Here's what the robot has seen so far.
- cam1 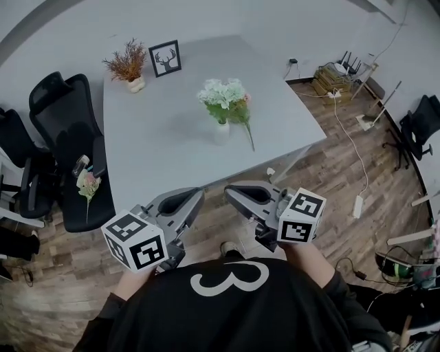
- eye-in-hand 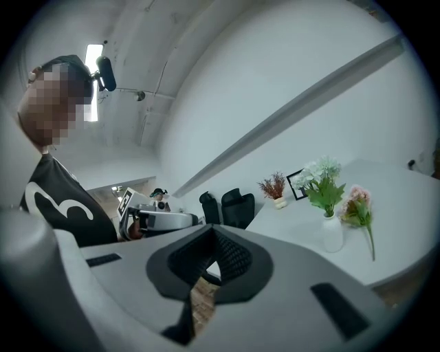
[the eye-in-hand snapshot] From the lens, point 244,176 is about 127cm away.
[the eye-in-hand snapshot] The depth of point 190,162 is 171cm.
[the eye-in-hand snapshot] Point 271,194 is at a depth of 73cm.
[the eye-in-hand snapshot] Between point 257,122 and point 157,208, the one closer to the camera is point 157,208.
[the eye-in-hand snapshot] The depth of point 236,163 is 132cm.
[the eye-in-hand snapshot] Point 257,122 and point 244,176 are 63cm apart.
